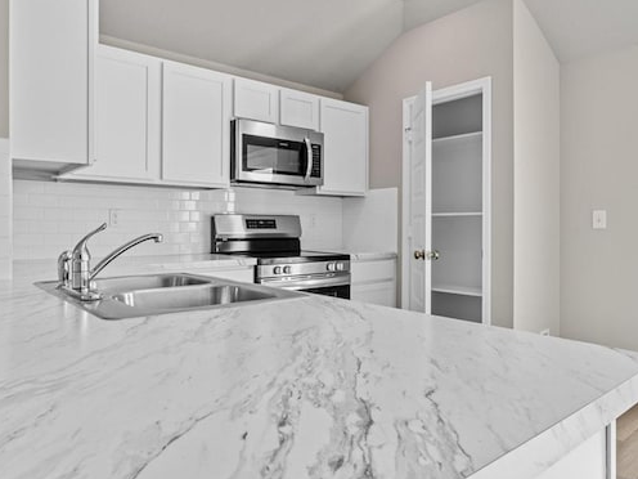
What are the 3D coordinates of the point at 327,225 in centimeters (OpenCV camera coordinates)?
(7, -12, 418)

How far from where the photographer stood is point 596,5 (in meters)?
2.87

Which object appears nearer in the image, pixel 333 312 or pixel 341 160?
pixel 333 312

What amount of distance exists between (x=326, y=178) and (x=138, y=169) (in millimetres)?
1439

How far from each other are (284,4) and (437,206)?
1.94 meters

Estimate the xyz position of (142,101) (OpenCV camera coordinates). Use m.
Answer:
(-1.06, -0.83, 2.84)

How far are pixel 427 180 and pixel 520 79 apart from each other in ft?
2.81

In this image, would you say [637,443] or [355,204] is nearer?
[637,443]

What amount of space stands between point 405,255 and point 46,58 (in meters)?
2.60

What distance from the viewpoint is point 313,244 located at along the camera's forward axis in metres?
4.07

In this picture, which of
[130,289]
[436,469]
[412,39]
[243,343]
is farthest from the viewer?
[412,39]

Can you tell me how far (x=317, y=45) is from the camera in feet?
11.7

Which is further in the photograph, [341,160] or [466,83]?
[341,160]

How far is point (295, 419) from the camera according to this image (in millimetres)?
509

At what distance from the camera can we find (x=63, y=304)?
1.22m

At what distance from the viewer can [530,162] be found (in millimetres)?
3057

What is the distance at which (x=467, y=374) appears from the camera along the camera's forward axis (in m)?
0.67

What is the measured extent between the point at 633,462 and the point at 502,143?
1806mm

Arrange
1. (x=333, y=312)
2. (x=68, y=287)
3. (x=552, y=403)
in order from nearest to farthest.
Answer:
(x=552, y=403)
(x=333, y=312)
(x=68, y=287)

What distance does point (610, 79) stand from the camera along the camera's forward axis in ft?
10.2

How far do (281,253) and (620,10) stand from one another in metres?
2.64

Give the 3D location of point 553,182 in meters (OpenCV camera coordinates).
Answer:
(1.60, -0.39, 3.29)

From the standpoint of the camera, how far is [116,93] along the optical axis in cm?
275
